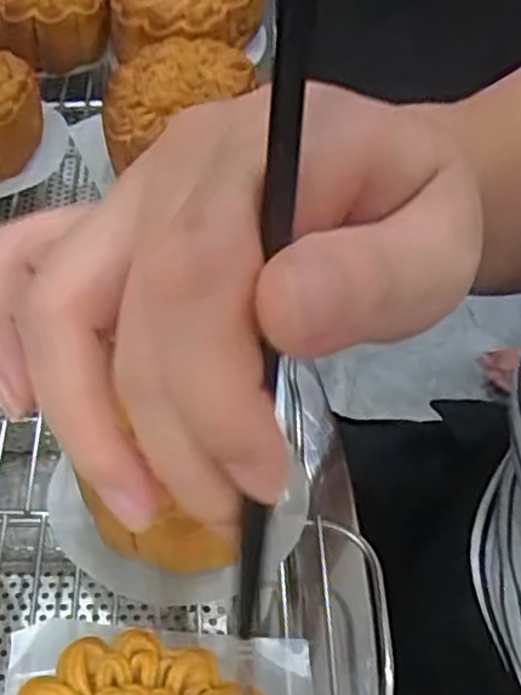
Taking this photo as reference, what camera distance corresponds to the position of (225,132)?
5.47 inches

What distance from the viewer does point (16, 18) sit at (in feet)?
1.400

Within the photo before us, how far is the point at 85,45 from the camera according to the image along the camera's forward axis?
0.440 meters

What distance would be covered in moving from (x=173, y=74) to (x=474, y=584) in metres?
0.288

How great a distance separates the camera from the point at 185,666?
0.628ft

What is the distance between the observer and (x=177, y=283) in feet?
0.378

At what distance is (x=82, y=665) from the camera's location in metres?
0.190

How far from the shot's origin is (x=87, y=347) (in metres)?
0.139

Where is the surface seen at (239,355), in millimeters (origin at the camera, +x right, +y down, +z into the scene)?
(-4, 2, 118)

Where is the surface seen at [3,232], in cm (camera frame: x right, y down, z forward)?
(-5.8, -2.4, 16.2)

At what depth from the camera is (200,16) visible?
0.421m

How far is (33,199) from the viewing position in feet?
1.251

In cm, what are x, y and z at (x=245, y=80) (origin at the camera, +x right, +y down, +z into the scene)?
(-1.2, -11.8, 37.5)
